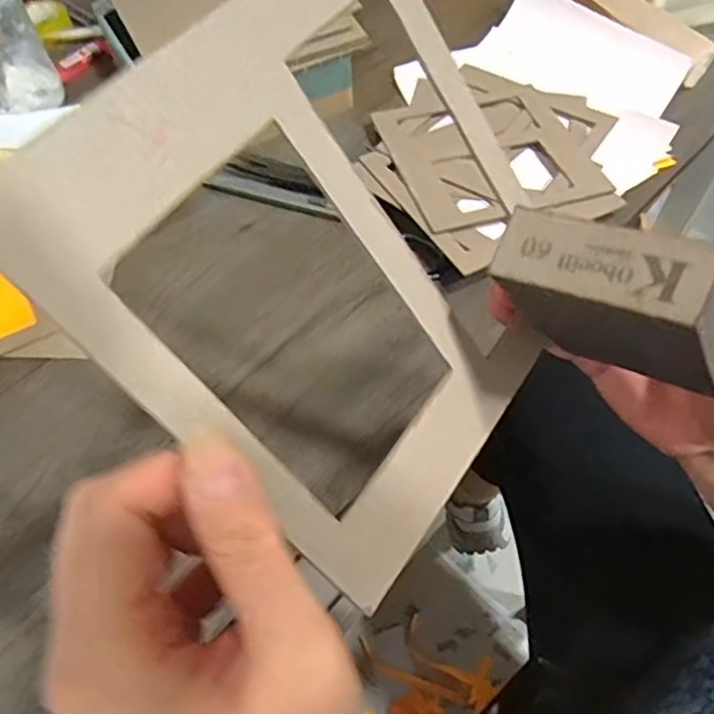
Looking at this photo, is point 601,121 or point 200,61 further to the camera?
point 601,121

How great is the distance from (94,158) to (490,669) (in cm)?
106.7

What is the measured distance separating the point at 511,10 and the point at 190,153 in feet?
2.069

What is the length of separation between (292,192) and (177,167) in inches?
16.67

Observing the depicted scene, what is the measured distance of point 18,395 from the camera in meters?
0.502

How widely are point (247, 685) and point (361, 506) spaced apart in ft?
0.235

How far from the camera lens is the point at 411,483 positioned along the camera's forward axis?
0.232m

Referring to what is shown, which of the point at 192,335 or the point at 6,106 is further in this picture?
the point at 6,106

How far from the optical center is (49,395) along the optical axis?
1.642 feet

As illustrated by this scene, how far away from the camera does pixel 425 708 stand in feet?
3.280

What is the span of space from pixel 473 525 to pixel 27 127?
28.33 inches

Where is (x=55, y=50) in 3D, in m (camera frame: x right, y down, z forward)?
(-0.315, -0.321, 0.716)

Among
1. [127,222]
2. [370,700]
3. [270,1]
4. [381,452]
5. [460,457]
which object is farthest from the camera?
[370,700]

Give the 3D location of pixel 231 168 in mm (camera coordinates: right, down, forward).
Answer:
(-112, -170, 605)

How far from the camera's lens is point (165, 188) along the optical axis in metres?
0.179

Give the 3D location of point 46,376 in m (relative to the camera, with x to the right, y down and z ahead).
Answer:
(-0.233, 0.015, 0.508)

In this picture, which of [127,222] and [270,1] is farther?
[270,1]

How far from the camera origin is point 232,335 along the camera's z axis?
0.535 m

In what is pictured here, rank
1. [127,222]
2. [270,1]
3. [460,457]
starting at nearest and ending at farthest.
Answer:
[127,222], [270,1], [460,457]

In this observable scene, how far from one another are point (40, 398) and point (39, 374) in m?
0.021

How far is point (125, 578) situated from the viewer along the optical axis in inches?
6.52

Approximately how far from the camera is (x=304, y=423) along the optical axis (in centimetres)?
47.7

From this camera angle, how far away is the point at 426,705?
1.003 meters
